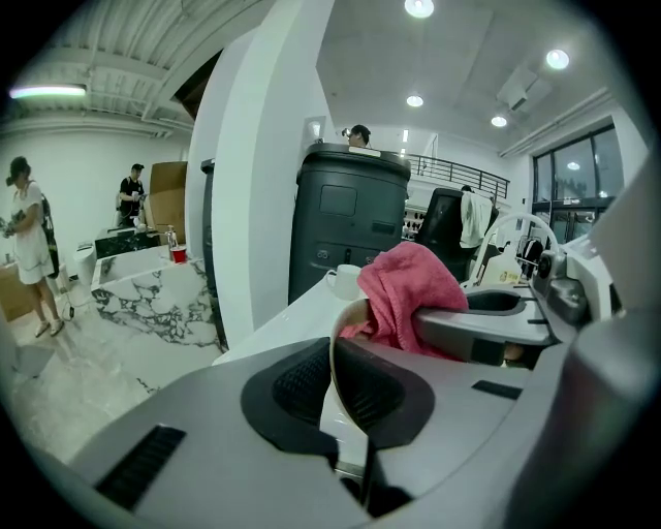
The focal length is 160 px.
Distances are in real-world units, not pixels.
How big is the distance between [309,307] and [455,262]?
1058 mm

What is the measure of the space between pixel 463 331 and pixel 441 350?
0.089 feet

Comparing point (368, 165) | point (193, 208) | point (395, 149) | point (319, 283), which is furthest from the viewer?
point (395, 149)

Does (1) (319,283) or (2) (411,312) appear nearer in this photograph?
(2) (411,312)

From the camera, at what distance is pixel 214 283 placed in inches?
37.92

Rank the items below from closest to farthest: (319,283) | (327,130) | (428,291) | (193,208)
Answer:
(428,291) < (319,283) < (193,208) < (327,130)

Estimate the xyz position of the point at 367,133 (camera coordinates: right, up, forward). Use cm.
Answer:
(36.8, 130.8, 128.2)

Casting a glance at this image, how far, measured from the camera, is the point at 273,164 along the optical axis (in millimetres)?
456

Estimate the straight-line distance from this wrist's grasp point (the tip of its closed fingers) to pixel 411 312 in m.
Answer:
0.065

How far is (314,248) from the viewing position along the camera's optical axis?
2.423ft

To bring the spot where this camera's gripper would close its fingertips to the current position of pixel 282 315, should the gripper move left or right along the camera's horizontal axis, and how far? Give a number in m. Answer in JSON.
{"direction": "left", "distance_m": 0.124}

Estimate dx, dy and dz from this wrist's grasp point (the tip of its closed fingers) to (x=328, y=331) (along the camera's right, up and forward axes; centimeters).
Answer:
(-1.2, -11.0, 25.0)

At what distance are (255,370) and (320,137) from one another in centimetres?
217.9

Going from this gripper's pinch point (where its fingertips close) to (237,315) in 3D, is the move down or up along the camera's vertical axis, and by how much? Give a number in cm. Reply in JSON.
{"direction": "down", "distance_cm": 16.4}

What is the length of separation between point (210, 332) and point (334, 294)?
2.371 feet

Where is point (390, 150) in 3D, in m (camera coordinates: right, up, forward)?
(2.219, 4.177, 4.794)

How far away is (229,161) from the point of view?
1.351 ft

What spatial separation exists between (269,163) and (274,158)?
0.109ft

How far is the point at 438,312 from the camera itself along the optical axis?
0.362 feet

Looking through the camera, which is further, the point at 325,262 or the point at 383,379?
the point at 325,262

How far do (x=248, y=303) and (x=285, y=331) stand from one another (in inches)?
11.52

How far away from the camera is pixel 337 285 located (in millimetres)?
494

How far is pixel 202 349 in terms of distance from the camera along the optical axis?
63.4 cm

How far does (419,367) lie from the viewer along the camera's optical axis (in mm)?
62

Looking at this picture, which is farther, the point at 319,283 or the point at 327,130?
the point at 327,130

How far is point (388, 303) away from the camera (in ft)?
0.416

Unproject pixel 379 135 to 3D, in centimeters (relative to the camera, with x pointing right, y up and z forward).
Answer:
(172.1, 450.0, 445.2)
